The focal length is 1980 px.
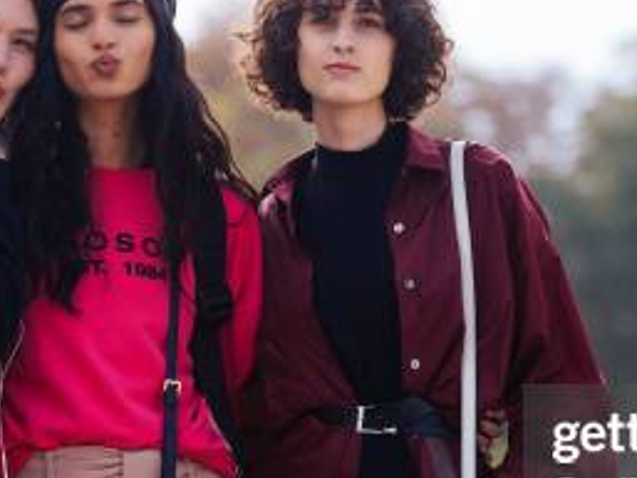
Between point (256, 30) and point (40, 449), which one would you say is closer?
point (40, 449)

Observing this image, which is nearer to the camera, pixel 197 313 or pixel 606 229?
pixel 197 313

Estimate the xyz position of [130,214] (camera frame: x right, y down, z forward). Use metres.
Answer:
(-0.35, -0.05, 3.68)

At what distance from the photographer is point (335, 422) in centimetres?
370

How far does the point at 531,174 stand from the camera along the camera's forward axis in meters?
35.0

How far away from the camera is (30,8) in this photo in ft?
12.0

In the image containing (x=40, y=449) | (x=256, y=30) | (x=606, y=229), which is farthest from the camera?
(x=606, y=229)

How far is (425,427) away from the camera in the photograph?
12.1ft

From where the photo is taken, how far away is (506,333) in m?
3.73

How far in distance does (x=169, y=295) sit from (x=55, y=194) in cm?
27

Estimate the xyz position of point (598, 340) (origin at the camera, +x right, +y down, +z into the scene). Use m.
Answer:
(4.45, 1.61, 31.35)

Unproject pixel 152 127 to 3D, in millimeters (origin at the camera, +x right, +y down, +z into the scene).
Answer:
(-310, -208, 3723)

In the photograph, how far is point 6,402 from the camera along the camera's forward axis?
3530 millimetres

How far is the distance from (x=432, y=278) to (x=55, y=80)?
0.79 m

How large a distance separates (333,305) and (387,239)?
17 cm

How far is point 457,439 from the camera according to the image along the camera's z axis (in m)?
3.71

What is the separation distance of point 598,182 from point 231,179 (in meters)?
29.5

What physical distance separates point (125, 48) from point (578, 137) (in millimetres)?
31931

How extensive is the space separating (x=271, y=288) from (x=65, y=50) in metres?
0.59

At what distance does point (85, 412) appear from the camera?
11.4 ft

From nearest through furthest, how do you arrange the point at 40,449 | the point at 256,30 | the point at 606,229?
1. the point at 40,449
2. the point at 256,30
3. the point at 606,229

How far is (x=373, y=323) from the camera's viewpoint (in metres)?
3.74

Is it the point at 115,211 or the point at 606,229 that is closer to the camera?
the point at 115,211
